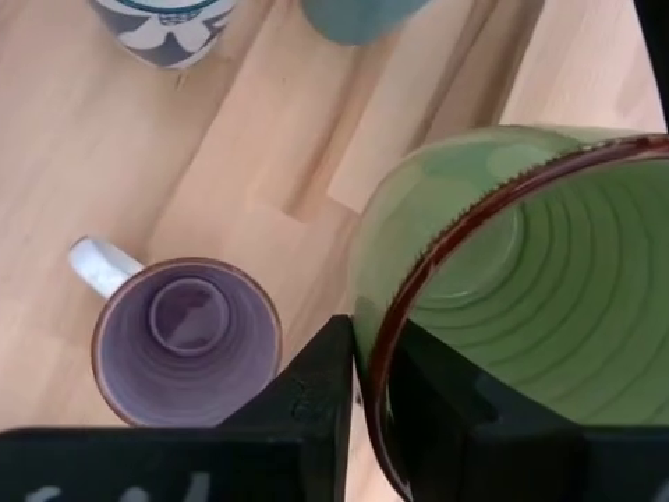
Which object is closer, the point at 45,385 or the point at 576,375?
the point at 576,375

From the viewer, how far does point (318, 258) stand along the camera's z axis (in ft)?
1.100

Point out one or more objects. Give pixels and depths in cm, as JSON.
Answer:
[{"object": "lilac mug", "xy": [186, 339], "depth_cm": 30.0}]

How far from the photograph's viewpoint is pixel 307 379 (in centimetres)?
7.1

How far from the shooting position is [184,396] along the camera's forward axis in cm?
24.2

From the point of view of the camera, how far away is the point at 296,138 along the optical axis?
0.326 meters

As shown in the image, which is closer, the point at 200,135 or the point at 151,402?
the point at 151,402

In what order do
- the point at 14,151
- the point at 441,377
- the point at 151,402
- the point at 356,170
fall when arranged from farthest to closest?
the point at 356,170
the point at 14,151
the point at 151,402
the point at 441,377

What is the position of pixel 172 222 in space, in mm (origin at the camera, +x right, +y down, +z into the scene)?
(-109, -19, 302)

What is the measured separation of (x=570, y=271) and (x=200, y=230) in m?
0.237

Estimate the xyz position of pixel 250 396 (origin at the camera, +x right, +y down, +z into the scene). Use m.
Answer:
(-0.042, 0.073, 0.224)

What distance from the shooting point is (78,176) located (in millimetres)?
283

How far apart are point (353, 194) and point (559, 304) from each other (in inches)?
8.64

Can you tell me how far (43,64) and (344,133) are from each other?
7.81 inches

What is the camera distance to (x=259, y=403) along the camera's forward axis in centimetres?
6.3

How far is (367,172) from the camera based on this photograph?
1.129ft

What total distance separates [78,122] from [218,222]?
10.6 cm

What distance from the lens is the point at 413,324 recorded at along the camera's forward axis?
9.8 centimetres
